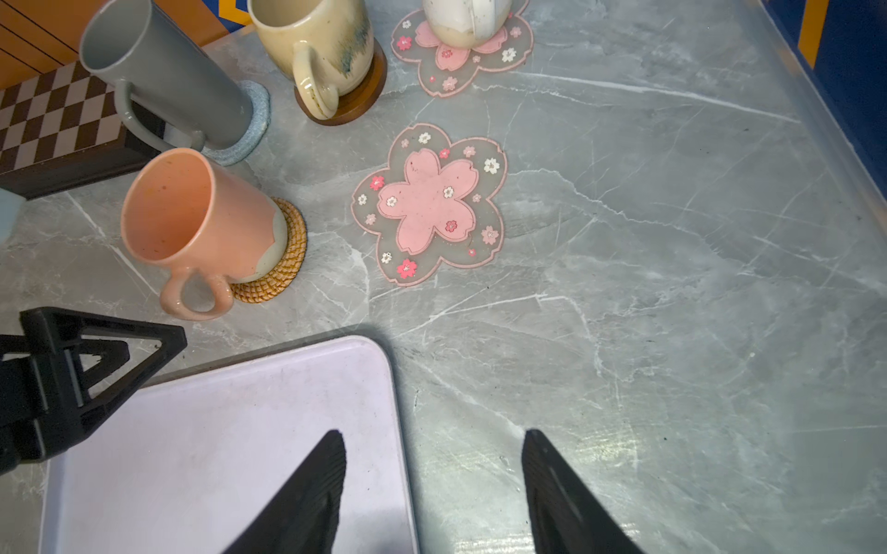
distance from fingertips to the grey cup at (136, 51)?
Roughly 37.3 cm.
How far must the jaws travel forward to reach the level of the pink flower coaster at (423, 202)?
Roughly 23.1 cm.
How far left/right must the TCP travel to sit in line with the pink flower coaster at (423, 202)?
Left: 1.3 cm.
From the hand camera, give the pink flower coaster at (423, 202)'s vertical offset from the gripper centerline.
Up: 0.9 cm.
